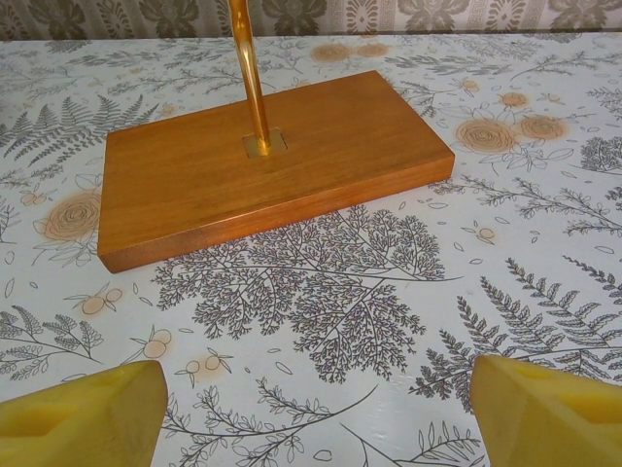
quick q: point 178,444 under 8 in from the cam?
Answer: yes
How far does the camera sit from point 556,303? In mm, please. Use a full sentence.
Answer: The distance between the lens and point 556,303 is 180 mm.
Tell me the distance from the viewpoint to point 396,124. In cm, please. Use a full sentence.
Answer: In camera coordinates, point 396,124 has a depth of 25.5 cm.
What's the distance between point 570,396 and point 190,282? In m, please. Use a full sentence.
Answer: The vector from point 570,396 to point 190,282 has a length of 0.176 m.
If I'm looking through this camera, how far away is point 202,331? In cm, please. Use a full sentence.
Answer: From the lens, point 202,331 is about 18.4 cm away.
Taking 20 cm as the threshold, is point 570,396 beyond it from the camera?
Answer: no
